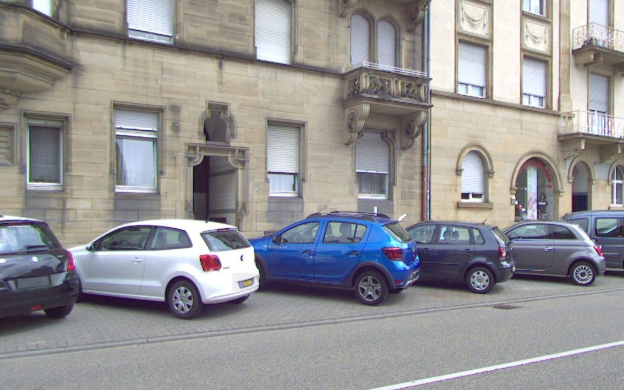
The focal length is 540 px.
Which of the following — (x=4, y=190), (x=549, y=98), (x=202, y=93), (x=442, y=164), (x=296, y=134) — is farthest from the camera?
(x=549, y=98)

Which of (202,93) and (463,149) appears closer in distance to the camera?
(202,93)

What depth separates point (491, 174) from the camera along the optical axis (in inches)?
796

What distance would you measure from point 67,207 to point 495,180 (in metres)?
14.8

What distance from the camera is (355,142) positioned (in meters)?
17.3

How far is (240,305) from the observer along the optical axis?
9156 millimetres

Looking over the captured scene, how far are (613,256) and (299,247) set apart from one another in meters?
9.53

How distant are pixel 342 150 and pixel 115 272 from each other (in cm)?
937

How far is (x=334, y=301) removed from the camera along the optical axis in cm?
973

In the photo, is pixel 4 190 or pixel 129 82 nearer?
pixel 4 190

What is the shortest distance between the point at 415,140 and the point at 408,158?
675 mm

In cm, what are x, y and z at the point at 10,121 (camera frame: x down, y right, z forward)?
(-160, -684, 1234)

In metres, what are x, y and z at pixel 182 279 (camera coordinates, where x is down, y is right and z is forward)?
(1.25, -2.00, 8.28)

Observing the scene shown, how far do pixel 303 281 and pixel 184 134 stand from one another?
5.32 meters

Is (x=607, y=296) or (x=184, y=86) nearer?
(x=607, y=296)

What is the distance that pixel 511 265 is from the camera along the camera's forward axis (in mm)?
12029

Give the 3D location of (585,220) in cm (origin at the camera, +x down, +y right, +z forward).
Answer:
(70, 766, 1498)

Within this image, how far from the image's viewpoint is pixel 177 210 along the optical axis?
1418 cm

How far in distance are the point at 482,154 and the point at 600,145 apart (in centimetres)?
717

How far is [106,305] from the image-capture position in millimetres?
8888

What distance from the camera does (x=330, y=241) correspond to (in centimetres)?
1019

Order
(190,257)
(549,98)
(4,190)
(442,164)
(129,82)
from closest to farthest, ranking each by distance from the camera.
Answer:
(190,257) < (4,190) < (129,82) < (442,164) < (549,98)

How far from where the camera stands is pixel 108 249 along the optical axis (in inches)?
352
